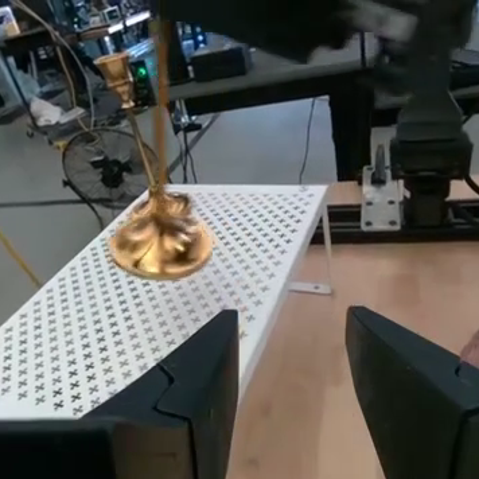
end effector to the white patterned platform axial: 195 millimeters
